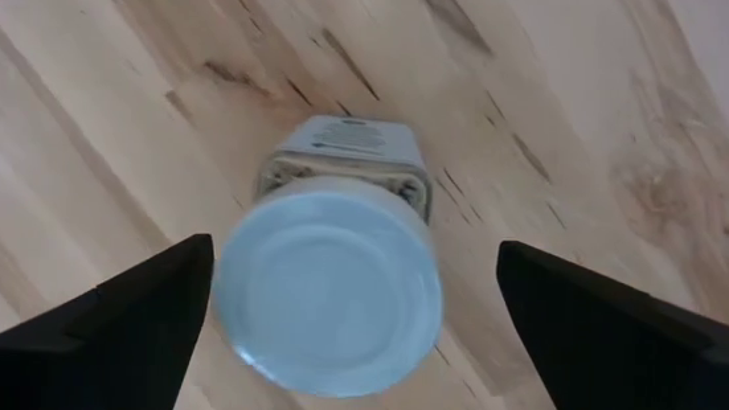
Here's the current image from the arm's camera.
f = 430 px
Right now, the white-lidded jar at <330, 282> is 31 mm from the gripper tips.
